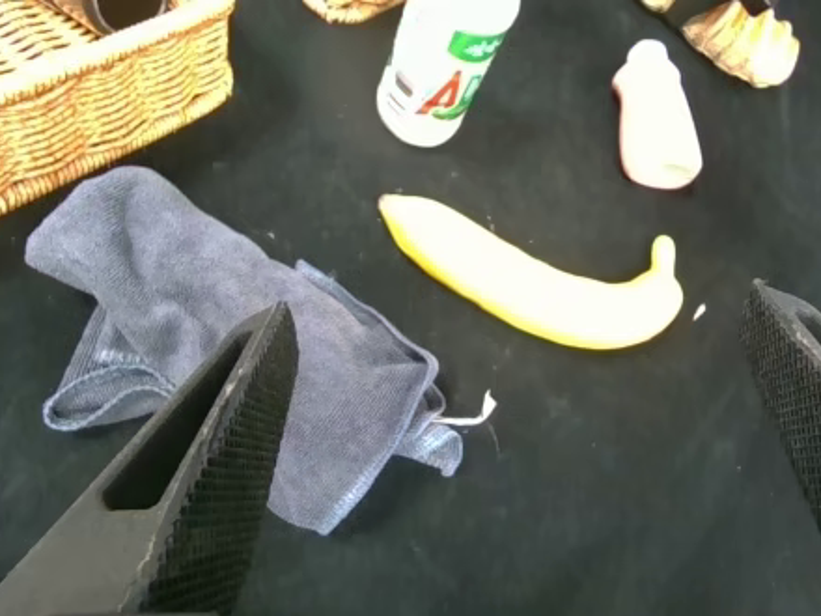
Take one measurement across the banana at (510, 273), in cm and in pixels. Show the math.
Real span ≈ 15.7 cm
Opposite edges: (412, 258), (681, 301)
Apparent span = sqrt((681 - 412)^2 + (301 - 258)^2) = 272 px
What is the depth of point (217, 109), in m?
0.324
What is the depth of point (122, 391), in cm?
24.4
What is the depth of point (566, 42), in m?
0.439
